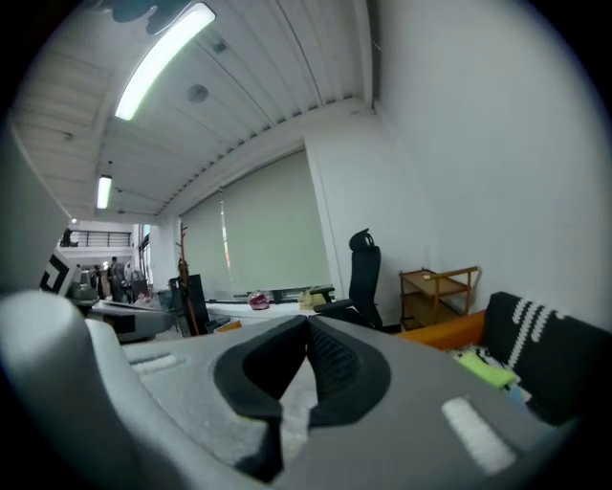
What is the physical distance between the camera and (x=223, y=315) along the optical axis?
2.21 meters

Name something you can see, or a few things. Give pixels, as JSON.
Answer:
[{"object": "green pillow", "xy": [486, 369]}]

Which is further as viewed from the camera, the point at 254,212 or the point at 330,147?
the point at 254,212

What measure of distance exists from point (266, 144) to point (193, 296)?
8.683 ft

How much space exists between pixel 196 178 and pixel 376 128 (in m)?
3.40

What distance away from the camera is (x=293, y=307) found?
190.2 cm

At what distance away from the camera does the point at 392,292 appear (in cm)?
133.1

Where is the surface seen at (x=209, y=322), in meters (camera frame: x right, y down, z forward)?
(-1.489, 1.183, 1.864)

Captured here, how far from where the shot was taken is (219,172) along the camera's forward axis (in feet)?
7.38

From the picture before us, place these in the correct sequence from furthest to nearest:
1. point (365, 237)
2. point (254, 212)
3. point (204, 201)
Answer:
point (204, 201)
point (254, 212)
point (365, 237)

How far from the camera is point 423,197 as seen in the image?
1.11 metres

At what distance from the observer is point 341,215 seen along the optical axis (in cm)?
154.0

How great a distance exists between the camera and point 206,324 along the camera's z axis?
5.860 ft

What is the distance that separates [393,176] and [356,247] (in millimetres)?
924

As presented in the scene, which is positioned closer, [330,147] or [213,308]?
[330,147]

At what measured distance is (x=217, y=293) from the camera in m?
2.56

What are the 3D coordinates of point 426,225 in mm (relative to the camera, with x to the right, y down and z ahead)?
(1166, -200, 1163)

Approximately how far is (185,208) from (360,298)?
404.6cm
